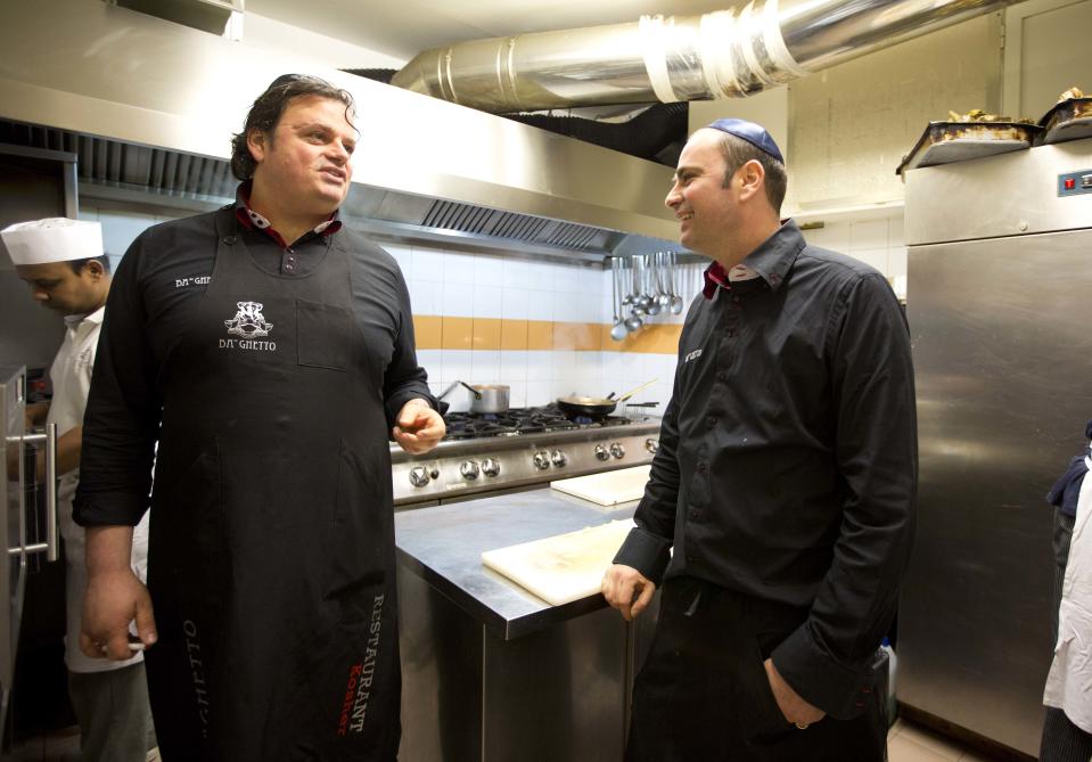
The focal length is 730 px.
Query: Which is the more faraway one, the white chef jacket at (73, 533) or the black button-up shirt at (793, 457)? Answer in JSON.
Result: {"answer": "white chef jacket"}
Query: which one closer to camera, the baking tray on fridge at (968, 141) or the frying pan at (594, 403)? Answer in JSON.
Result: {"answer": "baking tray on fridge"}
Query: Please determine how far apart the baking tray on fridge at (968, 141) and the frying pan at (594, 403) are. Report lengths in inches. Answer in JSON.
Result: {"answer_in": 63.4}
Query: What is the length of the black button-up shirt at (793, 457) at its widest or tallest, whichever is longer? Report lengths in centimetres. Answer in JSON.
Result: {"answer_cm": 79.6}
